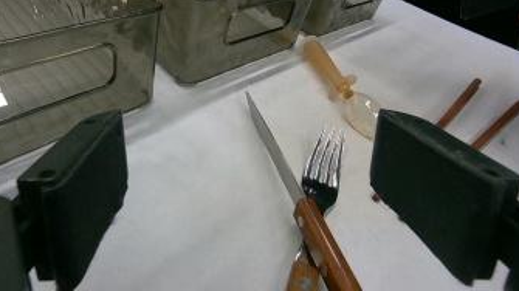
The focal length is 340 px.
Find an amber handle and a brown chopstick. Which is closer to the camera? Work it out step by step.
Amber handle: pixel (324, 253), depth ~ 15.8 cm
Brown chopstick: pixel (512, 112), depth ~ 32.8 cm
Comparison: 15.8 < 32.8
Closer to the camera: amber handle
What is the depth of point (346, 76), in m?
0.299
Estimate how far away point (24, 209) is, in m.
0.065
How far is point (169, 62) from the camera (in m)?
0.269
